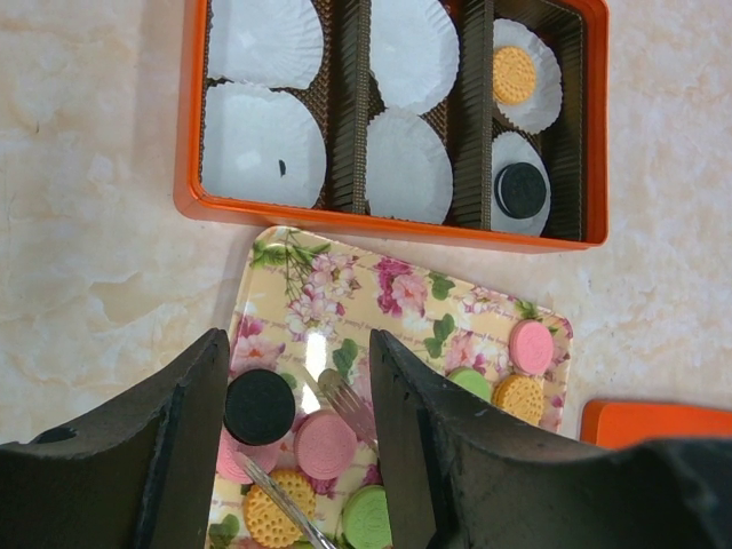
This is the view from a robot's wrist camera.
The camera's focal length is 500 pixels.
### Quick one: is the orange cookie seen at 263,526 leftward of the tool tip?
Yes

### Which direction, left or right, aligns the end effector with the black cookie seen at 260,403?
Left

### how far ahead along the gripper direction is the floral tray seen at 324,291
13.3 cm

### sideways move needed to align with the pink cookie seen at 324,437?
Right 1.8 cm

### Along the approach direction, how far is the black cookie seen at 260,403 past the fingertips?
5.7 cm

### Is the tool tip left of the floral tray?
Yes

